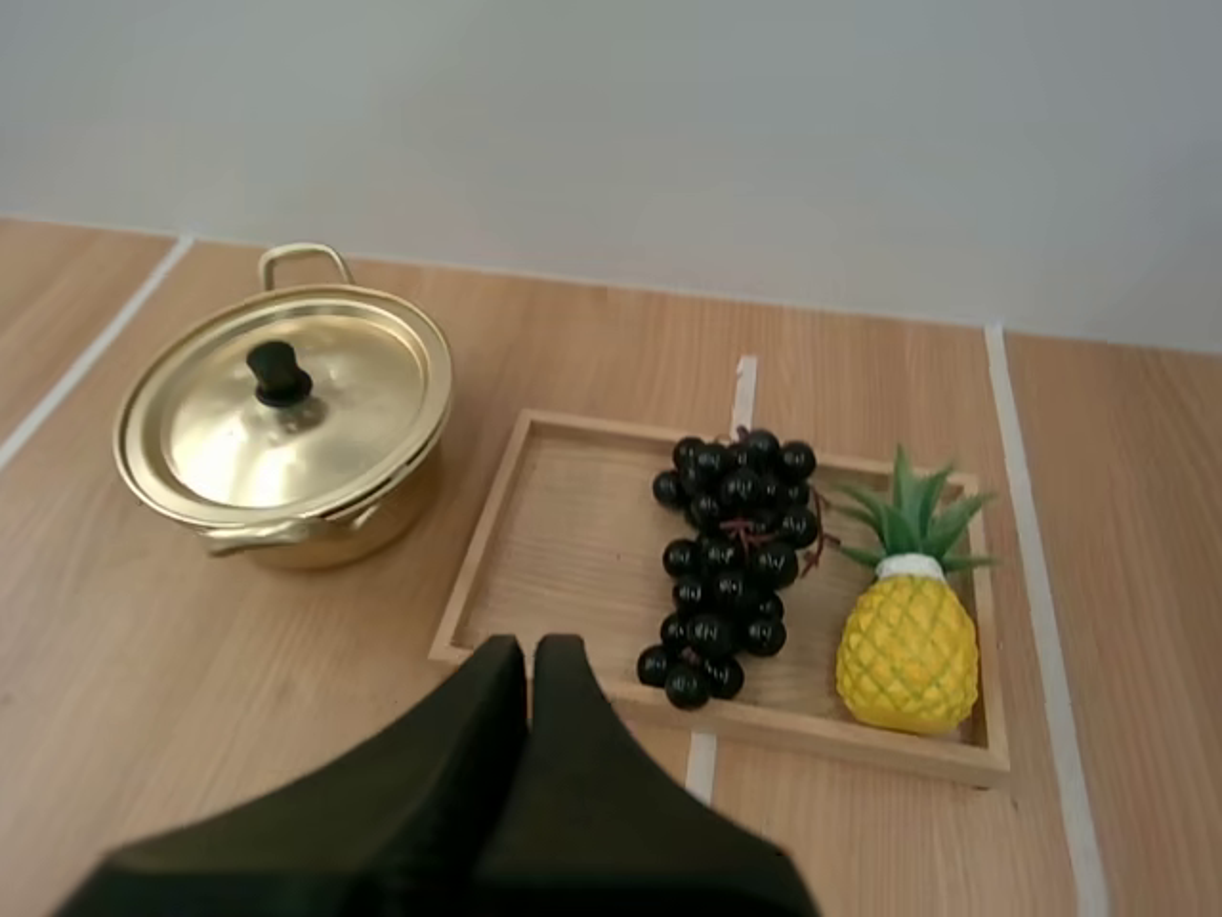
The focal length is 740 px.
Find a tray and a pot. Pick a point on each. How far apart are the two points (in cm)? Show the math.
Tray: pixel (556, 554), depth ≈ 40.0 cm
Pot: pixel (289, 430), depth ≈ 36.7 cm
Offset in the image plane ≈ 14.6 cm
Depth offset = 40.0 - 36.7 = 3.3 cm
Straight-line distance = √(offset in the image plane² + depth offset²) = √(14.6² + 3.3²) = 15.0 cm
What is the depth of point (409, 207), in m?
0.524
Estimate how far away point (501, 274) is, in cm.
55.6
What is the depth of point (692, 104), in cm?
42.5
